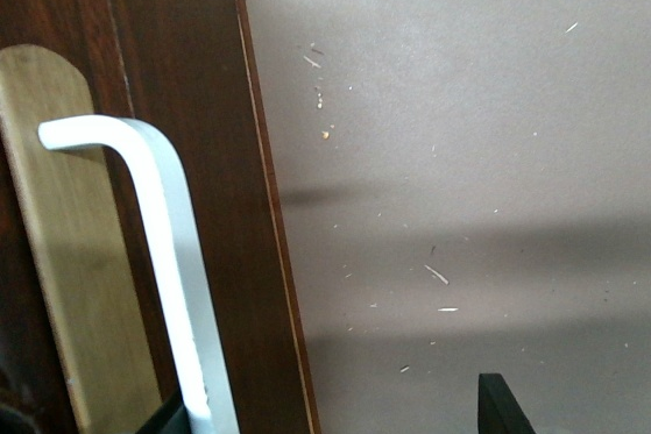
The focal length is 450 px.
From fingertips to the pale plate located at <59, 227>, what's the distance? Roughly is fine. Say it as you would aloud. Four inches.
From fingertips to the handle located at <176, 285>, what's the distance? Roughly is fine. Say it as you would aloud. Three inches.
